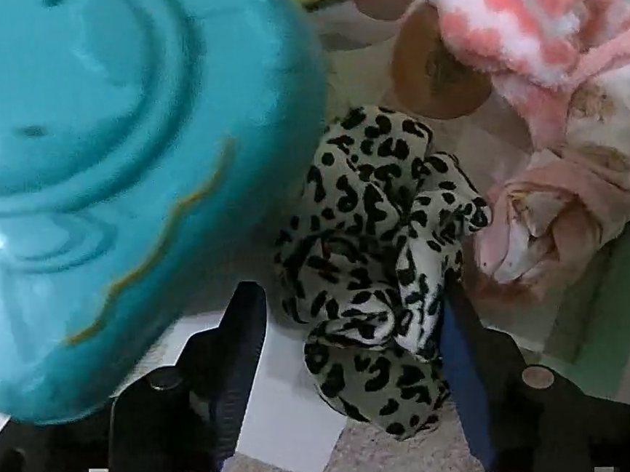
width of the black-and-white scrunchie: 4.5 cm
